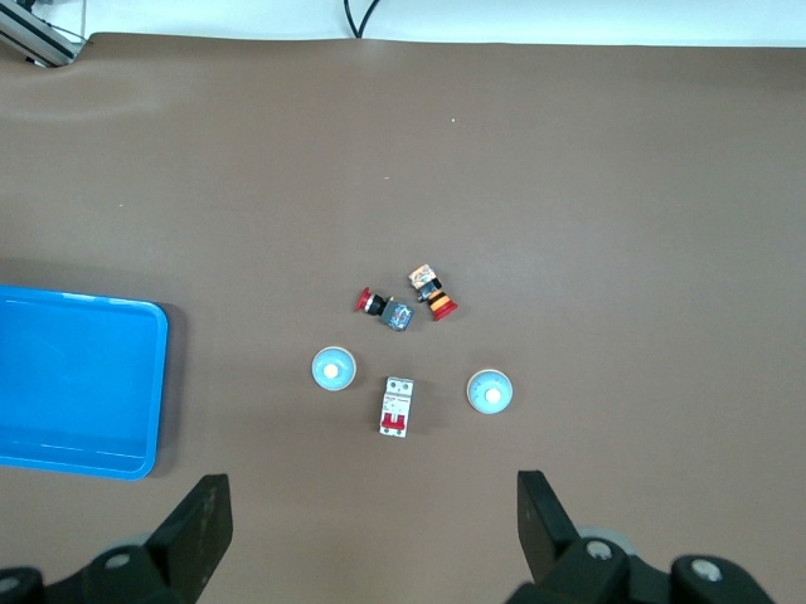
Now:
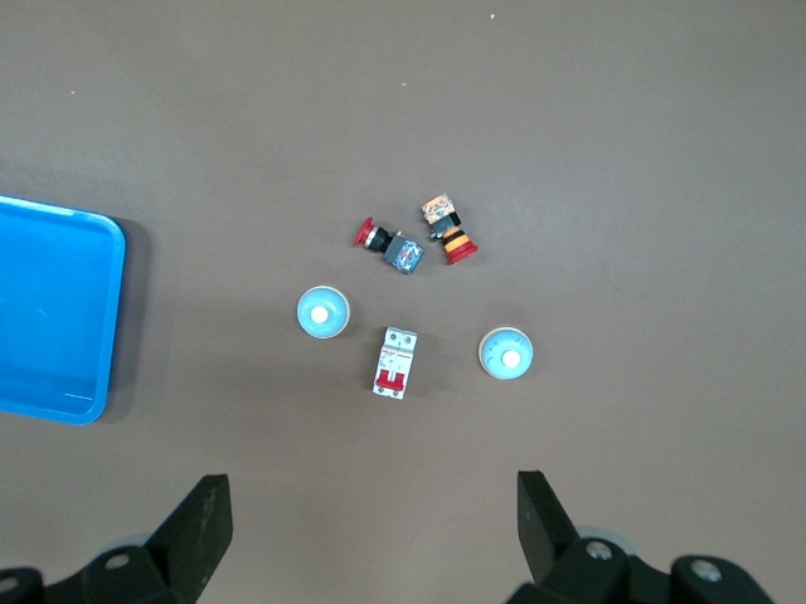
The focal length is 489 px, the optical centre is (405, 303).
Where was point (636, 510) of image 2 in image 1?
[616, 520]
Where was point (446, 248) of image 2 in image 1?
[431, 307]
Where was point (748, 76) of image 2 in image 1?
[662, 151]
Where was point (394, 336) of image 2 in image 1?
[394, 384]
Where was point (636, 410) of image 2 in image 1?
[605, 432]
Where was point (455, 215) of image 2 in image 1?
[436, 281]
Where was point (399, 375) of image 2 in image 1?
[401, 417]
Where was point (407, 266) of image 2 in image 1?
[400, 325]
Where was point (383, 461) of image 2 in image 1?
[393, 492]
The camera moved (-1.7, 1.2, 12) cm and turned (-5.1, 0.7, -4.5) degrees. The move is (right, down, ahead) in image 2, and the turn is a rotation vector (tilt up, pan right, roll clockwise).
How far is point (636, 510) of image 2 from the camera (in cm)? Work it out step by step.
In image 1: (616, 520)
Lens distortion: small
Corrected for the turn = (616, 520) rotated by (5.1, -0.7, 4.5) degrees = (586, 484)
Disparity in x = 586 - 636 = -50 px
Pixels from centre = 586 - 405 = 181 px
Depth = (focal length · move right - pixels from centre · move ahead) / disparity = (489 · (-1.7) - 181 · 12) / (-50) = (-831.3 - 2172) / (-50) = -3003.3 / (-50) = 60.1 cm
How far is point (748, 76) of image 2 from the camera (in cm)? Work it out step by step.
In image 1: (662, 151)
Lens distortion: small
Corrected for the turn = (662, 151) rotated by (5.1, -0.7, 4.5) degrees = (675, 124)
Disparity in x = 675 - 748 = -73 px
Pixels from centre = 675 - 405 = 270 px
Depth = (focal length · move right - pixels from centre · move ahead) / disparity = (489 · (-1.7) - 270 · 12) / (-73) = (-831.3 - 3240) / (-73) = -4071.3 / (-73) = 55.8 cm
